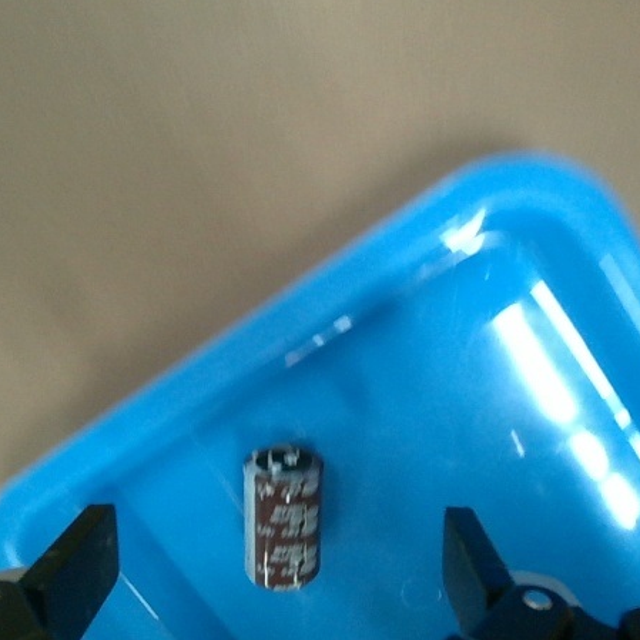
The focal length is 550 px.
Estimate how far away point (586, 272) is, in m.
0.177
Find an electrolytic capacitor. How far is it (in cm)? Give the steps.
Position in the image: (284, 475)
Edges: (282, 445), (282, 589)
Size in the image = 589 − 445 = 144 px
True size ≈ 5.3 cm
Depth = focal length × true size / size in the image = 550 × 5.3 / 144 = 20.2 cm
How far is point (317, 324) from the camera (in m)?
0.176
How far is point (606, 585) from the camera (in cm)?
22.1
